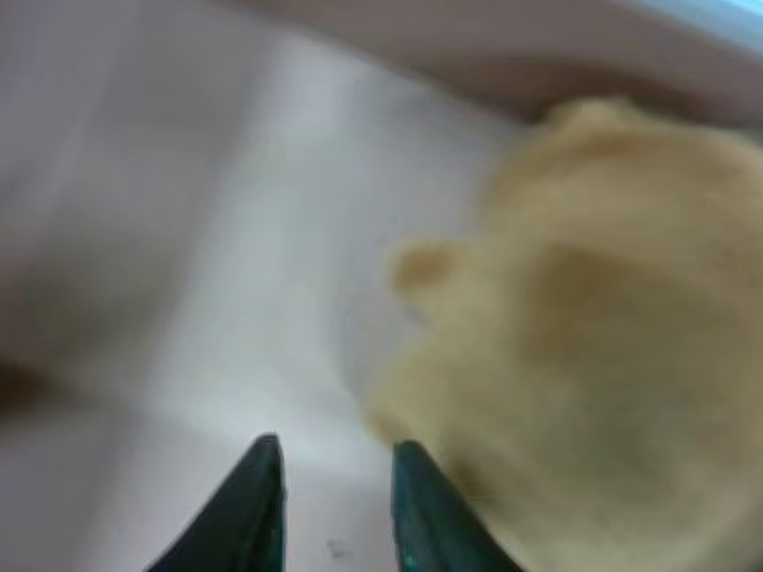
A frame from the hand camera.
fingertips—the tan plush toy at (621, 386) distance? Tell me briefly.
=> The tan plush toy at (621, 386) is located 0.049 m from the end effector's fingertips.
